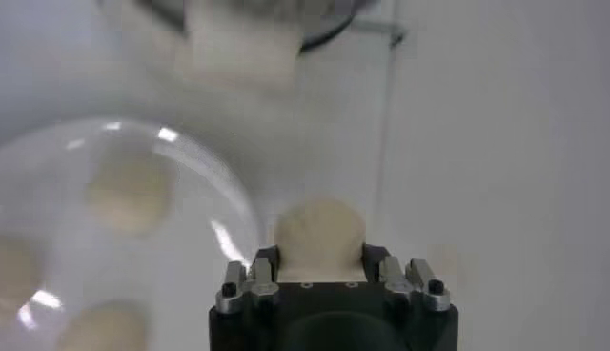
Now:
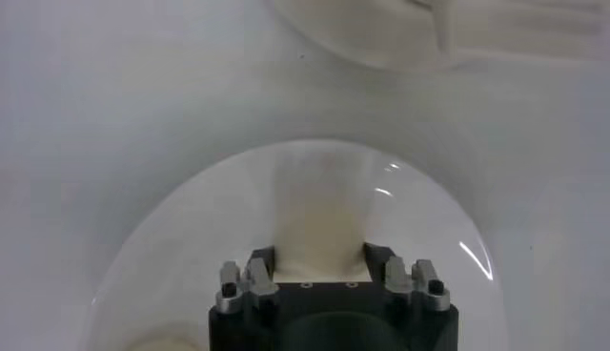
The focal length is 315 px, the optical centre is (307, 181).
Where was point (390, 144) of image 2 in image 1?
[195, 135]
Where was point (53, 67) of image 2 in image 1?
out of view
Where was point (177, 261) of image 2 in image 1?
[13, 191]
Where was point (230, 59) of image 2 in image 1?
[79, 60]
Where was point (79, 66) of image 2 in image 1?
out of view
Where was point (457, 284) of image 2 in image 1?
[229, 230]
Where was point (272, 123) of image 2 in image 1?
[107, 108]
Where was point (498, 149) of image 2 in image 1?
[273, 149]
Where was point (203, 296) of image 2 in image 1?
[32, 219]
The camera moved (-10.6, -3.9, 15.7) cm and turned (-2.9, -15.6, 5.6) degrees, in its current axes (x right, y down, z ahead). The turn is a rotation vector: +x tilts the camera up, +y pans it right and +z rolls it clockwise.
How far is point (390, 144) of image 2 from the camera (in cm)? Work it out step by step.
In image 1: (195, 135)
Lens distortion: small
Corrected for the turn = (195, 135) rotated by (2.9, 15.6, -5.6) degrees = (280, 128)
Parallax in x = 280 − 390 = -110 px
Pixels from centre = 280 − 307 = -27 px
Depth = (focal length × move right − pixels from centre × move ahead) / parallax = (315 × (-10.6) − (-27) × 15.7) / (-110) = (-3339 − (-423.9)) / (-110) = -2915.1 / (-110) = 26.5 cm
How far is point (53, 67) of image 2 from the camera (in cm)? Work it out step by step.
In image 1: out of view, so can't triangulate
Depth by eye ≈ 21.5 cm
